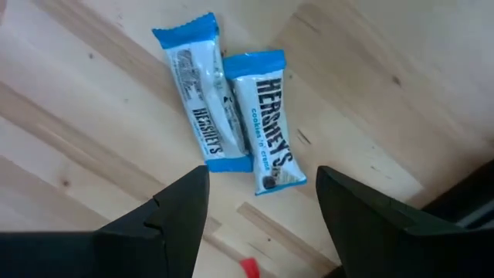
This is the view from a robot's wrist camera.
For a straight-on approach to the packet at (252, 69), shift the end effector 0.7 cm left and 4.3 cm up.
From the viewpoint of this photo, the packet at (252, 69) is 13.2 cm away.
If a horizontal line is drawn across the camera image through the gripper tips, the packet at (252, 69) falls above it.
